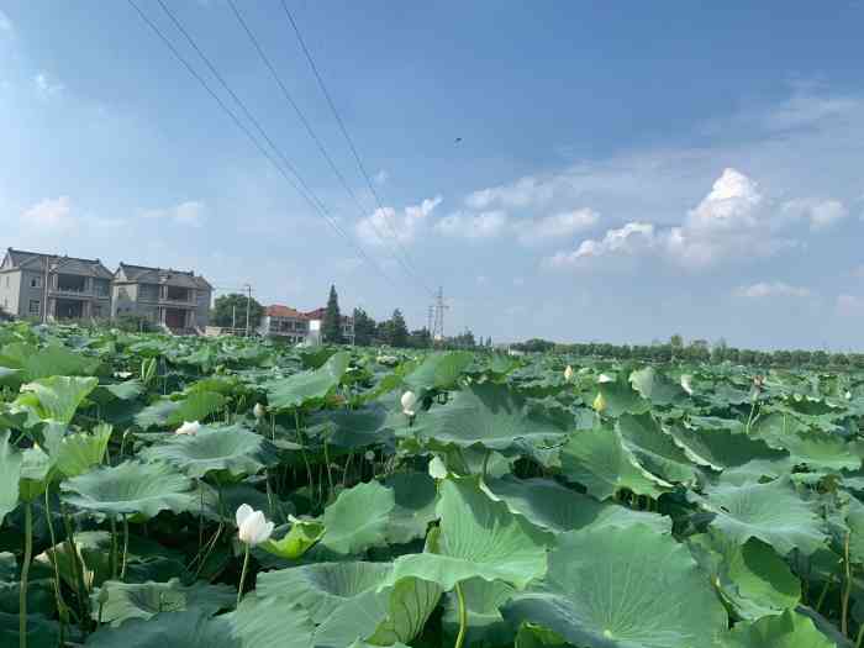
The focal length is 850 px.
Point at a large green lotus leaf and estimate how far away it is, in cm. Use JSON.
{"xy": [567, 506], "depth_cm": 284.5}
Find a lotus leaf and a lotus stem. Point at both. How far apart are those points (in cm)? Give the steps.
Lotus leaf: pixel (131, 490), depth ≈ 293.1 cm
Lotus stem: pixel (56, 565), depth ≈ 275.7 cm
Offset across the image ≈ 27.9 cm
Depth offset = 293.1 − 275.7 = 17.4 cm
Straight-line distance = √(offset across the image² + depth offset²) = √(27.9² + 17.4²) = 32.9 cm
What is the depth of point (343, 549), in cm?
266.0
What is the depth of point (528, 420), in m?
3.302
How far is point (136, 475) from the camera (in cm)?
297.9
